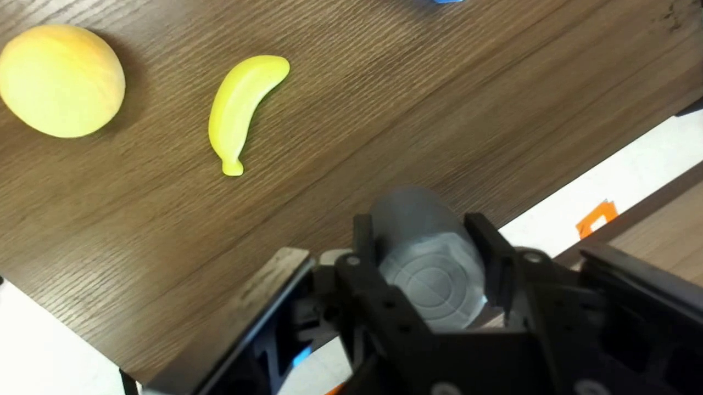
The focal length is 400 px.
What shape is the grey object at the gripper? A cylinder
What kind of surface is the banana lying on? It is lying on a brown surface with a wood-grain look.
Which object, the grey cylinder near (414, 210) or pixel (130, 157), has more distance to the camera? Pixel (130, 157)
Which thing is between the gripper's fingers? The grey cylindrical object
